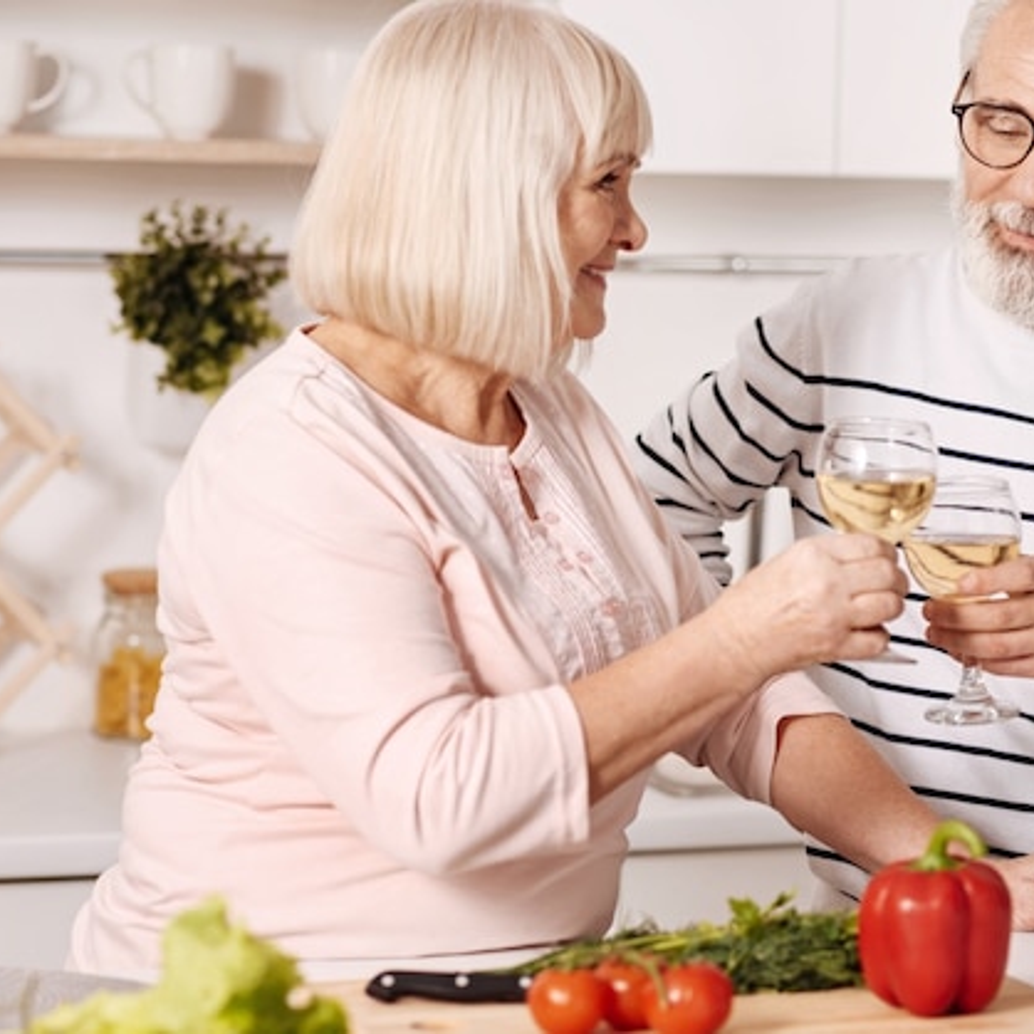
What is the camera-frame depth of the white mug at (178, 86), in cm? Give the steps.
Edges: (123, 81), (234, 81)
Actual size parallel to the image plane ~ 12.7 cm
Size in the image = 234 - 123 = 111 px
Focal length ~ 2380 px
Distance = focal length * actual size / size in the image = 2380 * 12.7 / 111 = 272.3 cm
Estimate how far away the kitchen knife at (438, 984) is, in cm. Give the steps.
Edges: (365, 986), (529, 986)
Actual size parallel to the image plane ~ 9.7 cm
Size in the image = 529 - 365 = 164 px
Distance = focal length * actual size / size in the image = 2380 * 9.7 / 164 = 140.8 cm
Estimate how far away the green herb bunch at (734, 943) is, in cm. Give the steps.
Edges: (520, 967), (858, 956)
Actual size parallel to the image plane ~ 20.9 cm
Size in the image = sqrt((858 - 520)**2 + (967 - 956)**2) = 338 px
Distance = focal length * actual size / size in the image = 2380 * 20.9 / 338 = 147.2 cm
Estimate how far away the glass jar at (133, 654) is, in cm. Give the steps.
Edges: (128, 568), (128, 739)
Actual size parallel to the image plane ~ 20.3 cm
Size in the image = 739 - 568 = 171 px
Distance = focal length * actual size / size in the image = 2380 * 20.3 / 171 = 282.5 cm
